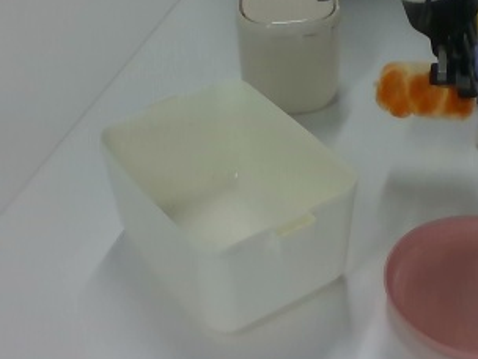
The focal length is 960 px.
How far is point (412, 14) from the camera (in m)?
0.95
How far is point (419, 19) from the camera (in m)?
0.95
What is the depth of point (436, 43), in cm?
96.8
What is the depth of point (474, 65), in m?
1.04
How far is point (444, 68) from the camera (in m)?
0.97
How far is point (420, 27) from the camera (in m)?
0.96
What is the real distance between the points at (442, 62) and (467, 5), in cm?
6.6
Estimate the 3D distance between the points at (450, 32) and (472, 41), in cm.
7.4
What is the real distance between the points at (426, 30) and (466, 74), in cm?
9.3
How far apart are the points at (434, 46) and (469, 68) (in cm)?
7.1
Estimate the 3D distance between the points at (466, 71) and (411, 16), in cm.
10.3
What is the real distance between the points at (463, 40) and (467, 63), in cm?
3.7
